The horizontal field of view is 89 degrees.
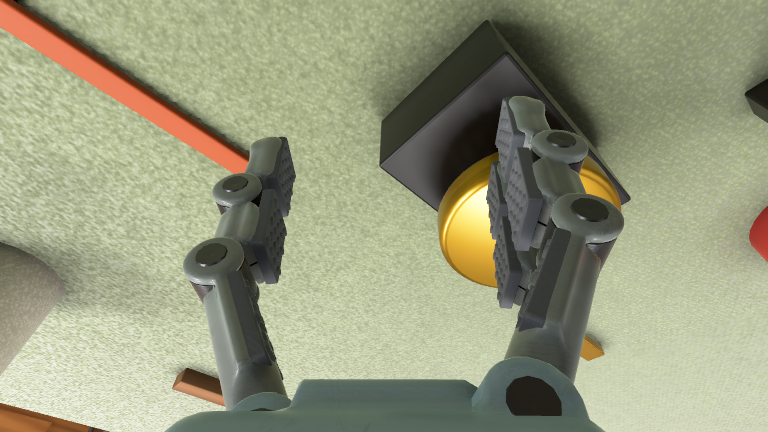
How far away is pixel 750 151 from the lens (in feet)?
0.910

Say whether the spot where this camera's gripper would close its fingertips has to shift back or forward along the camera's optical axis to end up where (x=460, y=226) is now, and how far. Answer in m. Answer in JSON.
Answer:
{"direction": "forward", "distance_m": 0.050}

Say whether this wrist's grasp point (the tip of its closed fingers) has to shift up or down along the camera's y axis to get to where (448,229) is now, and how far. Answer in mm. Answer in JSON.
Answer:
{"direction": "down", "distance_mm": 26}

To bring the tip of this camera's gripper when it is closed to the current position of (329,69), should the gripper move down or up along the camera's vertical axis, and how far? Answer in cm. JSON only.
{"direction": "up", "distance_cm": 7.2}

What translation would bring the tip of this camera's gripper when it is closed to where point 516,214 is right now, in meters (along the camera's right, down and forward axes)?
(0.033, 0.019, -0.040)

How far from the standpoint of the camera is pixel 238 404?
2.79 inches

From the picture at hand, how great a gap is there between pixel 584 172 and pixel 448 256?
0.254 feet

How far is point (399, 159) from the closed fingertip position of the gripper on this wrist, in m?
0.079

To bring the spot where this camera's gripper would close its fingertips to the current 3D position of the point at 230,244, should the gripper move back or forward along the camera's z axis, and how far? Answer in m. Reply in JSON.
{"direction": "back", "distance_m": 0.042}

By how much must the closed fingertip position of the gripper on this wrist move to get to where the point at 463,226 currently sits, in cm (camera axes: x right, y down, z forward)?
(3.7, 2.5, 5.0)

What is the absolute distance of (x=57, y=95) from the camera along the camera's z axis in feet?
0.850

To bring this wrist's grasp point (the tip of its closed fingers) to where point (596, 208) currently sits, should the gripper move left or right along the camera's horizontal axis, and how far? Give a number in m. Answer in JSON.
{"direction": "right", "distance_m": 0.044}

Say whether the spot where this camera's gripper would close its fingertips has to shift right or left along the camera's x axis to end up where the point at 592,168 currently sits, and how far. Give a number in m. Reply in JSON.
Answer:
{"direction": "right", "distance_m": 0.090}

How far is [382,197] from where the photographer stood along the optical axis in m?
0.312

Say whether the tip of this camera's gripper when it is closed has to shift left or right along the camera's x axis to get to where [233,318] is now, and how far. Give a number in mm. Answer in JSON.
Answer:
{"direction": "left", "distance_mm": 36}

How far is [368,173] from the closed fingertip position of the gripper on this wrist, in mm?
153

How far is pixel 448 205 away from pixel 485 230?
23 mm

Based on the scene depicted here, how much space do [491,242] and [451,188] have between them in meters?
0.036

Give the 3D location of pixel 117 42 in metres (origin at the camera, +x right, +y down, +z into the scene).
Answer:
(-0.161, -0.105, 0.236)

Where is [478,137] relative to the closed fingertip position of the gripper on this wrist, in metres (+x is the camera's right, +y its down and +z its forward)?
(0.049, -0.023, 0.067)
